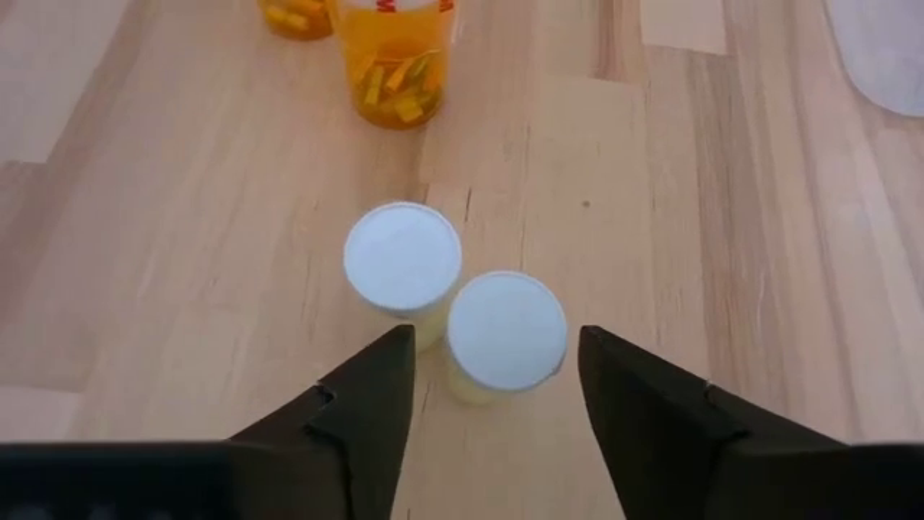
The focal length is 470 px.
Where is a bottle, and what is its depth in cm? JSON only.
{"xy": [396, 31], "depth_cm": 14.4}
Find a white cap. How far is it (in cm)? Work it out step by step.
Position in the image: (508, 325)
Opposite edges: (448, 331), (566, 331)
Span in pixels = 566 - 448 = 118 px
Physical span ≈ 2.5 cm
Distance = focal length * physical span / span in pixels = 470 * 2.5 / 118 = 10.0 cm
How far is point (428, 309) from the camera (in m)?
0.104
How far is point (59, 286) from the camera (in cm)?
15.7
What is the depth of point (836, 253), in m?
0.184
